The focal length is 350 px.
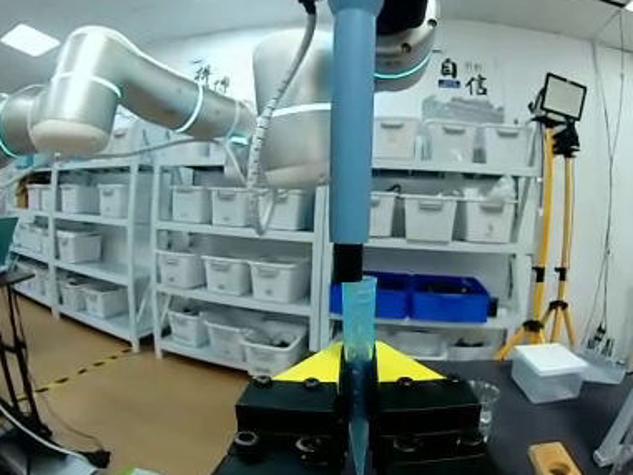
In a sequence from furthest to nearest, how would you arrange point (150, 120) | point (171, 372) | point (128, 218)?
point (128, 218)
point (171, 372)
point (150, 120)

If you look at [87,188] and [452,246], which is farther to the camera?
[87,188]

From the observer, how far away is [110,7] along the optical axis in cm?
209.5

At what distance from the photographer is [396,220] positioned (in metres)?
1.862

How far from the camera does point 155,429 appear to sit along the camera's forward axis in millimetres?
1400

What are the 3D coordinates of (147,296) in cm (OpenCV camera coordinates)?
(-133.4, 46.7, 249.4)

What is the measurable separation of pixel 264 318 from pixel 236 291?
329mm

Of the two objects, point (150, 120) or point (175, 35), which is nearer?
point (150, 120)

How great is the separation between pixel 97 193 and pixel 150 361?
1514mm

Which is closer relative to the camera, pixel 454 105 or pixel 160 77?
pixel 160 77

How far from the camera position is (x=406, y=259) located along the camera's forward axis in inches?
92.13

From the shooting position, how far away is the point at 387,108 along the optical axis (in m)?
2.311

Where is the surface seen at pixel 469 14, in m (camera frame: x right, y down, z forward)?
(1.094, -1.669, 2.040)

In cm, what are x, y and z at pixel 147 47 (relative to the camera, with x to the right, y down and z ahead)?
(-177.8, -185.6, 286.2)

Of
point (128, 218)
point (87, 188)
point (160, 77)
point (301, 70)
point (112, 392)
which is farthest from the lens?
point (87, 188)

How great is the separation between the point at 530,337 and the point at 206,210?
6.756ft

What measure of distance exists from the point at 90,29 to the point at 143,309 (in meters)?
2.514

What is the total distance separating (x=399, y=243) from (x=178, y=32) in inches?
107.39

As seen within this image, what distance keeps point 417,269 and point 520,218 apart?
2.561 ft

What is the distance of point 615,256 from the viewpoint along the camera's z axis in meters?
1.919

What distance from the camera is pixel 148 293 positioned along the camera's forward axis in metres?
2.524

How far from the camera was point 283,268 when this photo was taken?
6.451 feet

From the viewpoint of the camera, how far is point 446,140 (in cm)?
174.3
